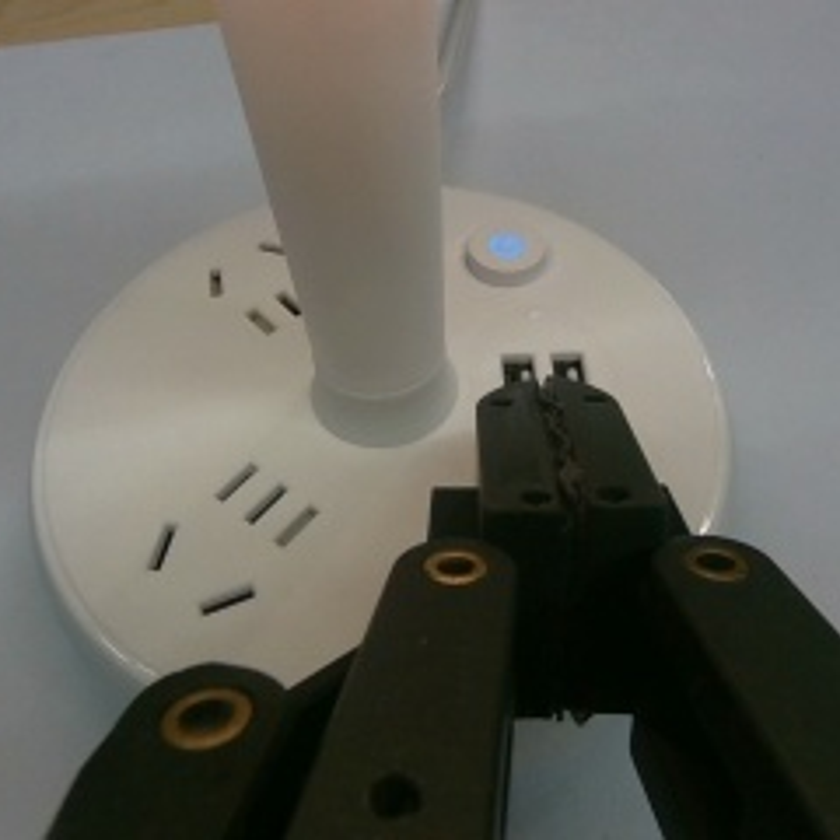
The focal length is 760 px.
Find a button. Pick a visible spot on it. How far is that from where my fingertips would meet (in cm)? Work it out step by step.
Where the fingertips would meet: at (534, 470), depth ≈ 11.4 cm
Button: at (509, 250), depth ≈ 14.6 cm
Ahead = object depth − fingertip depth = 14.6 − 11.4 = 3.2 cm
Right of the fingertips ≈ -0.2 cm
Down from the fingertips ≈ -4.0 cm
Distance = √(ahead² + right² + down²) = √(3.2² + (-0.2)² + (-4.0)²) = 5.1 cm
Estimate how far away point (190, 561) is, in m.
0.112
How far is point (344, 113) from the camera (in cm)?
7.9
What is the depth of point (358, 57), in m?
0.074
